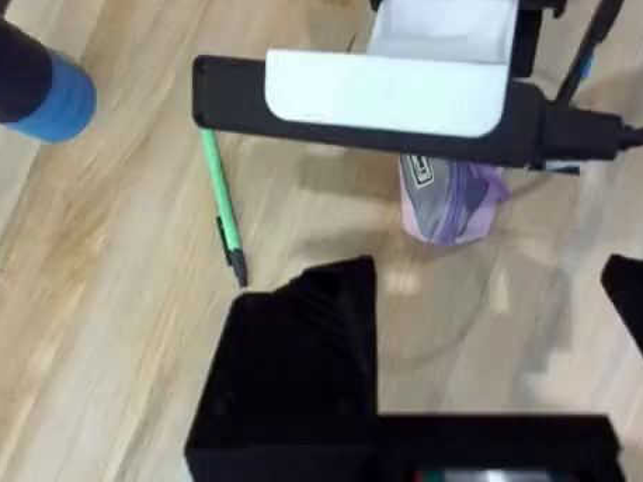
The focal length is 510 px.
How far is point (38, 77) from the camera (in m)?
0.39
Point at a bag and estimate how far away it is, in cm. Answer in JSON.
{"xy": [454, 191], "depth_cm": 34.8}
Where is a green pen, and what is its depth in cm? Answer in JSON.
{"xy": [226, 222], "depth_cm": 43.2}
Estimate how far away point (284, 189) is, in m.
0.44
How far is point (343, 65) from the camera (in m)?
0.18
